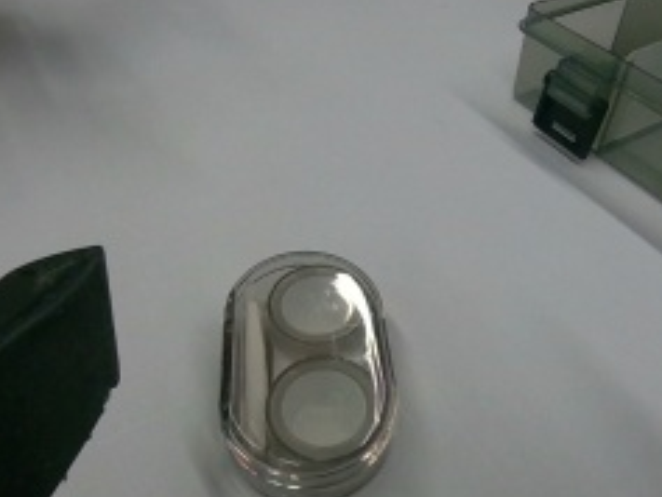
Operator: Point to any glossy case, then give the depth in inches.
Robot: <311, 375>, 5.7 in
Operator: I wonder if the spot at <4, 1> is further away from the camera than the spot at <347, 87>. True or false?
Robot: true
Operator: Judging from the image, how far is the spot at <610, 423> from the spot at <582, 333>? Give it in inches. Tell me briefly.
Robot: The estimated distance from the spot at <582, 333> to the spot at <610, 423> is 1.1 in.
